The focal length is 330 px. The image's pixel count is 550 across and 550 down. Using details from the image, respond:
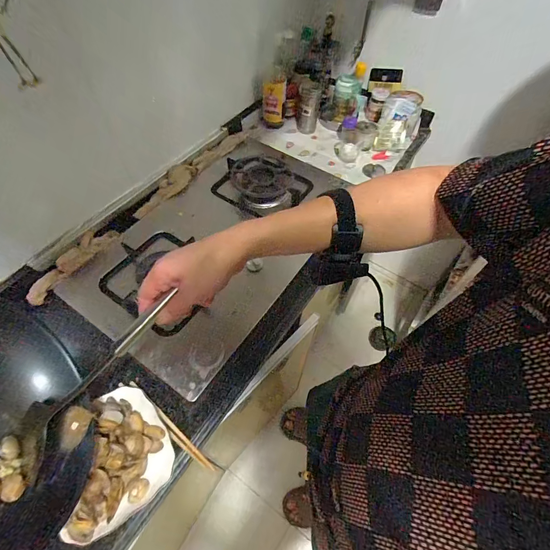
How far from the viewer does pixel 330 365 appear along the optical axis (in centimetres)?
148.3

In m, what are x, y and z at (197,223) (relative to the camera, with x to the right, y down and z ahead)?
(-0.216, -0.144, 0.910)

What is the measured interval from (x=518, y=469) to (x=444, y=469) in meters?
0.05

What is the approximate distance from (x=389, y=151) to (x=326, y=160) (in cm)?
20.4

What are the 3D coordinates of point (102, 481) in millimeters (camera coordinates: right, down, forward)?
(-268, 320, 505)

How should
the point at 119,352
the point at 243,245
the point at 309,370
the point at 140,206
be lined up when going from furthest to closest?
the point at 309,370, the point at 140,206, the point at 119,352, the point at 243,245

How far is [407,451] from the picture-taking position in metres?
0.28

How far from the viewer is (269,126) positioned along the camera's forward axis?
110.7cm

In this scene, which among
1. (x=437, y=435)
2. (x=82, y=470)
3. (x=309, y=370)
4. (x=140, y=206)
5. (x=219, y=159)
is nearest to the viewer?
(x=437, y=435)

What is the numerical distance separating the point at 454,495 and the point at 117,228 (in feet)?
2.81

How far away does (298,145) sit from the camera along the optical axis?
1078 mm

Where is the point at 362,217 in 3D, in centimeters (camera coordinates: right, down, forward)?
(9.8, -6.5, 36.8)

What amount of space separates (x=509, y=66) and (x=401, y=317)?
1144 mm

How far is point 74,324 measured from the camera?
0.68 metres

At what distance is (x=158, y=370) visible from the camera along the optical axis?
25.59 inches

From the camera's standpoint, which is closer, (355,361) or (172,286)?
(172,286)

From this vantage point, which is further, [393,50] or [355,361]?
[355,361]

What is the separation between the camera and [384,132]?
3.376 feet

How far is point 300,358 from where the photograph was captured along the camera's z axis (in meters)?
1.46

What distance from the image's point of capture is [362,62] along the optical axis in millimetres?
1052

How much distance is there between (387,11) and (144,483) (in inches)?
47.96

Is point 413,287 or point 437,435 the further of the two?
point 413,287

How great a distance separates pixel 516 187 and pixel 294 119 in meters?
0.94
